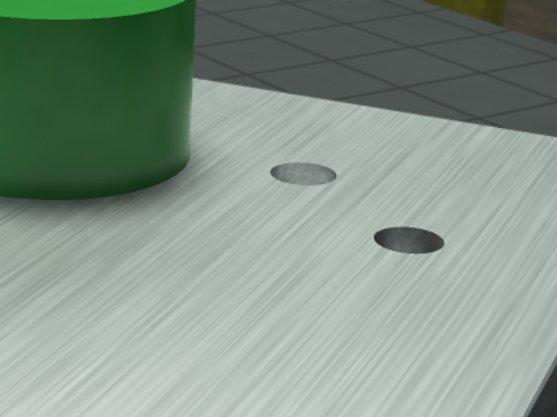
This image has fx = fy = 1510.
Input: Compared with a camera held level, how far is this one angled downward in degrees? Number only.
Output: 21
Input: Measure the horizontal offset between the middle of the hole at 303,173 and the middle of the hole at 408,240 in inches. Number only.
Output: 1.4
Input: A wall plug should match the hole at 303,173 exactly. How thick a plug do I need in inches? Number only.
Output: 0.5
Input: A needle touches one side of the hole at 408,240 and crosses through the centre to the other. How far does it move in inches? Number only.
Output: 0.5
